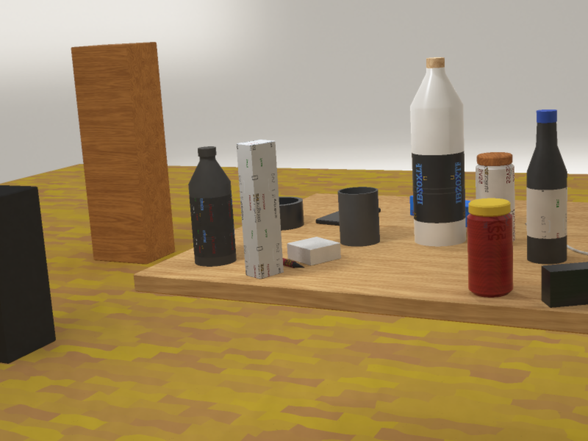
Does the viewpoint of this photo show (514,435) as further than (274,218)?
Yes

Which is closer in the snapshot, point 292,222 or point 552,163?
point 552,163

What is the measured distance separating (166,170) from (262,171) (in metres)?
3.085

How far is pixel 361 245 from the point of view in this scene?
1591 millimetres

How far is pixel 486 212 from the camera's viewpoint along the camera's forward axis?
1.240 metres

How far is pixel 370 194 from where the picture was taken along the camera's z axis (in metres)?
1.577

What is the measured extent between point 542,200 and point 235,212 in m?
4.076

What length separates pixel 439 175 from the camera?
1.533 metres

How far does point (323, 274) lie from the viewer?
143.2cm

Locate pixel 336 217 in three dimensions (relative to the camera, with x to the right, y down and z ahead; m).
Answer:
(0.082, -0.006, 1.798)

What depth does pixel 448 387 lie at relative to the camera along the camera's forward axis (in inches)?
106.39

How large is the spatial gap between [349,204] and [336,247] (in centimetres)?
10.2

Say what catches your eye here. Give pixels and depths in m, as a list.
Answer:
- bottle (438, 159): 1.528 m
- mug (359, 216): 1.580 m

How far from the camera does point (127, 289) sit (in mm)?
3933

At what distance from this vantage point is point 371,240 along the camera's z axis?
1.594 meters

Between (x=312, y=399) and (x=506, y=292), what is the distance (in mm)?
1493

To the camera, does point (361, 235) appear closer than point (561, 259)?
No

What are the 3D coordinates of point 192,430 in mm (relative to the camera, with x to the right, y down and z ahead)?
(-275, 570, 2521)
